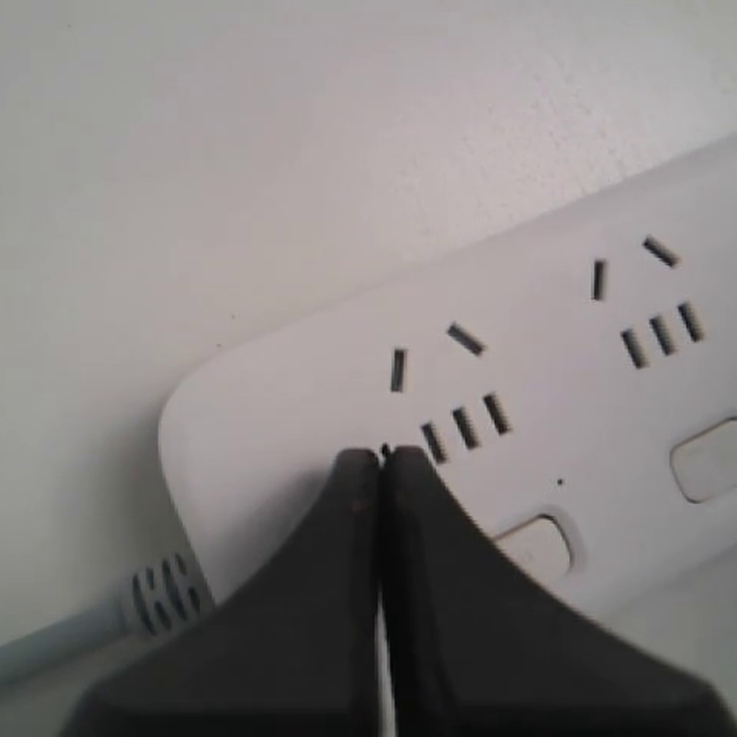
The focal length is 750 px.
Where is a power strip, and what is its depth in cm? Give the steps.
Location: (625, 376)
Edge pixels: (496, 238), (645, 588)
Size in pixels = √((645 − 496)² + (588 − 238)²) = 380 px
True size ≈ 7.0 cm
Distance = focal length × true size ÷ size in pixels = 750 × 7.0 ÷ 380 = 13.8 cm
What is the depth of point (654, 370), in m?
0.142
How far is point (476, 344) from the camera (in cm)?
13.7
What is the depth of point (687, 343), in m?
0.143
